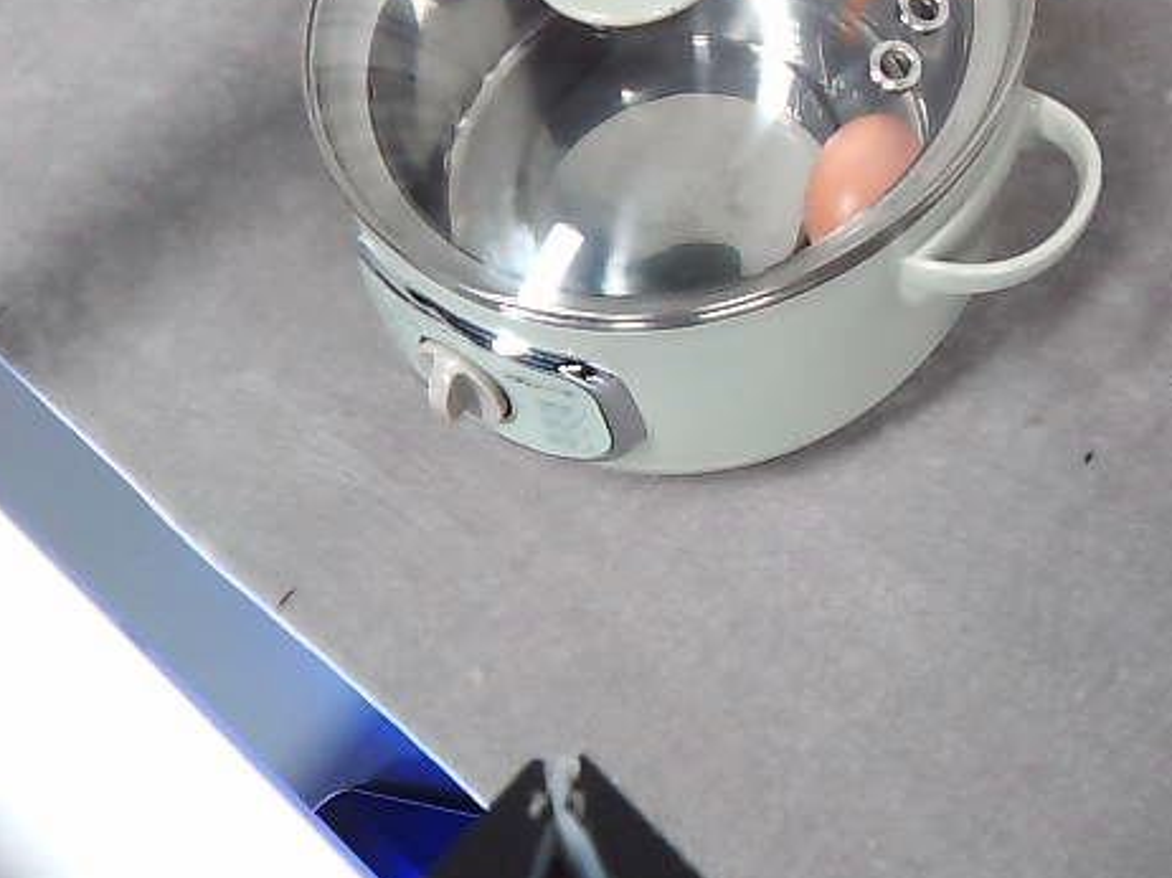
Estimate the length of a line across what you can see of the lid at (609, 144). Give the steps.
True size ≈ 21.3 cm
Endpoints: (323, 144), (980, 144)
Size in pixels = 980 - 323 = 657 px
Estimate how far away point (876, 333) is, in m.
0.384
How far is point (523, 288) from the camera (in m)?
0.355
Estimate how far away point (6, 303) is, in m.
0.568
